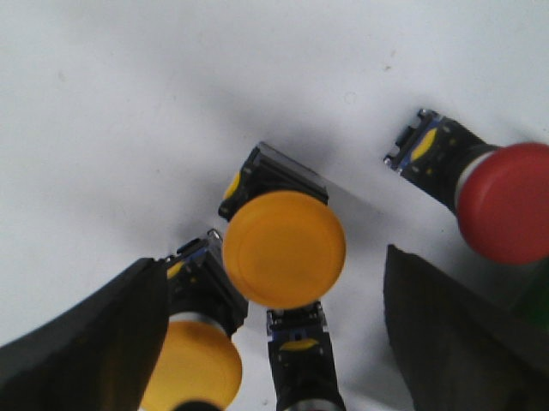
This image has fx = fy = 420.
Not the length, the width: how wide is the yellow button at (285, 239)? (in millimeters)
38 mm.

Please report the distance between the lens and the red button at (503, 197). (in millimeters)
127 mm.

